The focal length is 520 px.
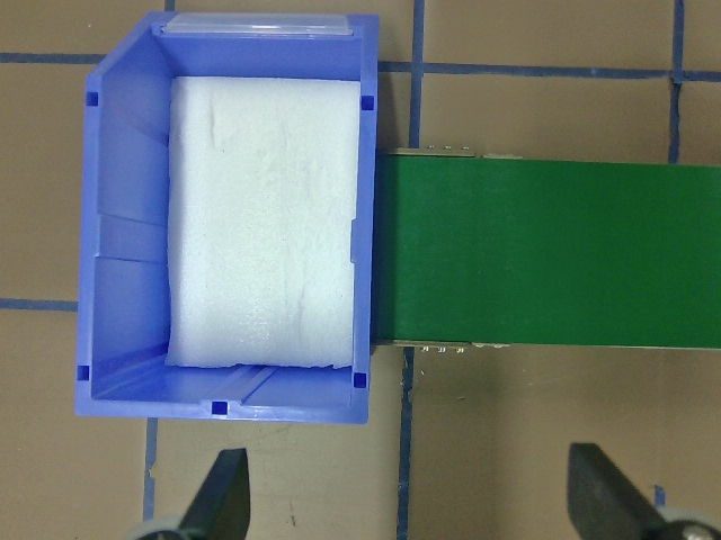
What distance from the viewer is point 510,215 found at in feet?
1.395

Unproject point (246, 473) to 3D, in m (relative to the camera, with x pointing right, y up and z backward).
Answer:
(-0.033, -0.056, -0.145)

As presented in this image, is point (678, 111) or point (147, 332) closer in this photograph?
point (147, 332)

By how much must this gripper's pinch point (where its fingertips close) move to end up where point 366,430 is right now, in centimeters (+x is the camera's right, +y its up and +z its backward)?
(-1.0, -9.2, -33.3)

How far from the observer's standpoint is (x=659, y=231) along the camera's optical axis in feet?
1.387

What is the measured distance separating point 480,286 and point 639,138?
0.226m

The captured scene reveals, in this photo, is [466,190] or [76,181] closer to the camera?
[466,190]

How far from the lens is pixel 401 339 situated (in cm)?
42.2

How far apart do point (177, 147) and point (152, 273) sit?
0.379ft

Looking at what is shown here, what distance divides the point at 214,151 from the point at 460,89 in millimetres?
236

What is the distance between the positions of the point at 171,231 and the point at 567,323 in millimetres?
345

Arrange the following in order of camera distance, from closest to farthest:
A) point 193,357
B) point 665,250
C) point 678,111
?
point 665,250 → point 193,357 → point 678,111

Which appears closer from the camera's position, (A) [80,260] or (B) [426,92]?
(A) [80,260]

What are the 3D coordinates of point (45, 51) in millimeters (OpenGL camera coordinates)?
(-308, 215, -504)

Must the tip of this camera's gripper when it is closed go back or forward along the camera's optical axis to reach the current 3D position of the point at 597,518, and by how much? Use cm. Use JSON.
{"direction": "back", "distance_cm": 3.3}

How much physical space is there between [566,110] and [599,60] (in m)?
0.058

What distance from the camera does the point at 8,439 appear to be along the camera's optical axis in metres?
0.499

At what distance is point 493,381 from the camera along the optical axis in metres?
0.491

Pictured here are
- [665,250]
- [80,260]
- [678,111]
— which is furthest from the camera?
[678,111]

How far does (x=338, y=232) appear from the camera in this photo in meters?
0.461

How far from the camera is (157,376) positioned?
1.425ft

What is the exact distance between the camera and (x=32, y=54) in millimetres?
505

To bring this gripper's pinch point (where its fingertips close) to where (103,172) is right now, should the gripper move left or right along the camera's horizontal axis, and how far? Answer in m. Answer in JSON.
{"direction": "left", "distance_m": 0.196}

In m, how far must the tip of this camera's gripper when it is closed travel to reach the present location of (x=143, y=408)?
0.258

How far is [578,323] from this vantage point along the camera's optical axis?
1.379ft

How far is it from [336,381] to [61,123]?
0.364 m

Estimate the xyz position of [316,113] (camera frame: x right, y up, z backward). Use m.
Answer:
(-0.042, 0.141, -0.464)
